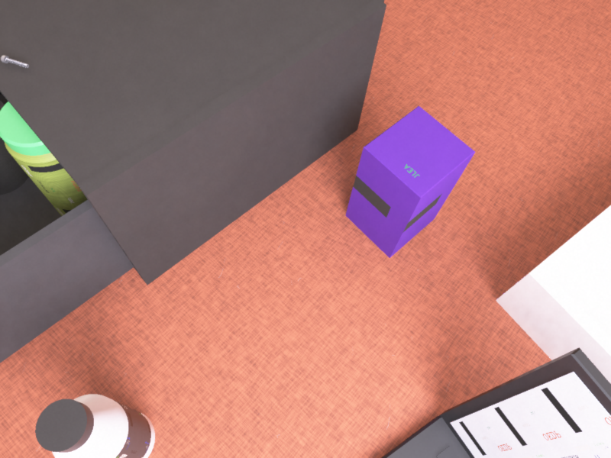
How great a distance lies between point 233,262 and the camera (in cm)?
50.7

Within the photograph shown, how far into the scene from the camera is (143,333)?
46.9 cm

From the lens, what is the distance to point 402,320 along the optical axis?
48.8cm

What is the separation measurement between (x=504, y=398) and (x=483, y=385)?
0.401 feet

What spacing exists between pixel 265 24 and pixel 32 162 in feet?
0.724

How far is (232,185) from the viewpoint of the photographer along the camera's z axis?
468 millimetres

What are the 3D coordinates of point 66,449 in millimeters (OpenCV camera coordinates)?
(-142, 131, 293)

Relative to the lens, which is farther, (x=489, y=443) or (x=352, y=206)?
(x=352, y=206)

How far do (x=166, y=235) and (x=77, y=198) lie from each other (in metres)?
0.087

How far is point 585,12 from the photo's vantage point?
70.8 cm

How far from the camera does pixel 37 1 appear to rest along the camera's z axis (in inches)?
16.32

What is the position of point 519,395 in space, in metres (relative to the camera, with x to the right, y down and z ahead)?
(0.144, 0.112, 0.332)

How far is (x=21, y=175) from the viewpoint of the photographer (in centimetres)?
50.8

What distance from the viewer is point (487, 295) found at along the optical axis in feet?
1.656

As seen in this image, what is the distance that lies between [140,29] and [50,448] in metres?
0.317

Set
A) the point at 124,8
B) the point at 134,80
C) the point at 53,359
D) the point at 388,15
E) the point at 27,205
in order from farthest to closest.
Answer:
the point at 388,15, the point at 27,205, the point at 53,359, the point at 124,8, the point at 134,80

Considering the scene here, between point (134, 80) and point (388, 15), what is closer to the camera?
point (134, 80)
